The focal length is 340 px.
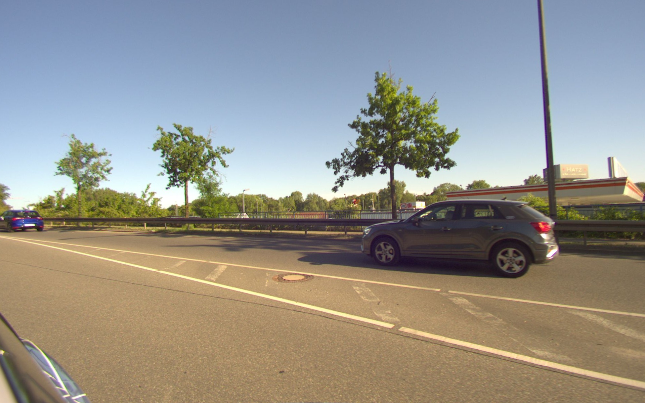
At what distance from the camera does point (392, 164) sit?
1334 centimetres

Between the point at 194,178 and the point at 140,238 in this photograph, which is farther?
the point at 194,178

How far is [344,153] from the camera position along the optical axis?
13942 millimetres

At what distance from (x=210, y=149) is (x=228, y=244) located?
1024 cm

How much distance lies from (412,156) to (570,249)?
7752 millimetres

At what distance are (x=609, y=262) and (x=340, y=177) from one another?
386 inches

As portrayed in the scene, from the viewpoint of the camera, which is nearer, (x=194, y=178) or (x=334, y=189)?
(x=334, y=189)

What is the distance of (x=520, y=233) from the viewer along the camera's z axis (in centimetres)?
631

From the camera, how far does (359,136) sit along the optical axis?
15027 mm

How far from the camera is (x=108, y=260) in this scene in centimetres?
928

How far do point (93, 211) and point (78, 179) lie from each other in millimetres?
11896

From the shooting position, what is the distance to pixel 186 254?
1046cm

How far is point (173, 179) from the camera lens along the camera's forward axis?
2191cm

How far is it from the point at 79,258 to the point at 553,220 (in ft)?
39.4

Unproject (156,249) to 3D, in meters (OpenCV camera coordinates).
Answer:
(-5.66, 1.67, 11.79)

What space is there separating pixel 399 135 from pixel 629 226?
9247 millimetres

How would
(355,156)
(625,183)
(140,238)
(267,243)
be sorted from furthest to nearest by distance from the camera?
(625,183)
(140,238)
(355,156)
(267,243)

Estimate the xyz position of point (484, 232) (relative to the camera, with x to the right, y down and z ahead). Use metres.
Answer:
(3.33, 0.63, 6.67)

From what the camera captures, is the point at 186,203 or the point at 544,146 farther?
the point at 186,203

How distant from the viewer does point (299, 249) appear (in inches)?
431

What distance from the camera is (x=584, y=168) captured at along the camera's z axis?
1123 inches

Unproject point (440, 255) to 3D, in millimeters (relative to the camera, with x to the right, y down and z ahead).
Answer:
(2624, 1134, 7137)

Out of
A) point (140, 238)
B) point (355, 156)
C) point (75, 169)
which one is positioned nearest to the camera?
point (355, 156)
